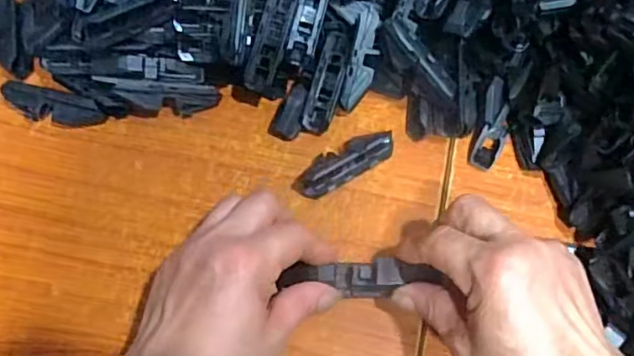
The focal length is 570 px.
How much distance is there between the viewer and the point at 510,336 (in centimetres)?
26.7

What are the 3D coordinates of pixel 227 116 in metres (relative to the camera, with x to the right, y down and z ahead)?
(-0.066, -0.045, 0.424)

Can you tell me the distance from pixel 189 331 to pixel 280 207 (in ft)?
0.308

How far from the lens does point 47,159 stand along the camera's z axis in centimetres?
41.2

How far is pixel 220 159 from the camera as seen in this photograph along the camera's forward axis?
0.409m

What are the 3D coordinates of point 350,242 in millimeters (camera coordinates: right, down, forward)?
(22, 42, 380)

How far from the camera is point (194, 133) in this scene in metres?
0.418

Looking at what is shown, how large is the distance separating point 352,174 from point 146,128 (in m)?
0.153

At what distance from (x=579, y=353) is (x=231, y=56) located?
277mm

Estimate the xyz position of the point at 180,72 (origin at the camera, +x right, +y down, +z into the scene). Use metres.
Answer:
(-0.095, -0.074, 0.406)

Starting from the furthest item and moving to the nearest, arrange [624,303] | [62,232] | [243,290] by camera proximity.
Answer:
[62,232]
[624,303]
[243,290]

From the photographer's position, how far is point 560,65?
392 mm

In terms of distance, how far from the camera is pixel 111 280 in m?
0.373

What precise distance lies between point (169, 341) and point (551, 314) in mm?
185

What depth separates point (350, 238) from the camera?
0.381 meters

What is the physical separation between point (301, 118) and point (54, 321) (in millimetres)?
204

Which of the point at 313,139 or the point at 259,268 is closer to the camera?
the point at 259,268

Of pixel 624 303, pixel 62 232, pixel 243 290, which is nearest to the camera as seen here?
pixel 243 290

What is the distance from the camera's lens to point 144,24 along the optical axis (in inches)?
15.81

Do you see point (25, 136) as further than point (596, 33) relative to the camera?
Yes

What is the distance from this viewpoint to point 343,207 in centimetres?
39.2

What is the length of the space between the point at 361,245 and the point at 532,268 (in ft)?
0.424
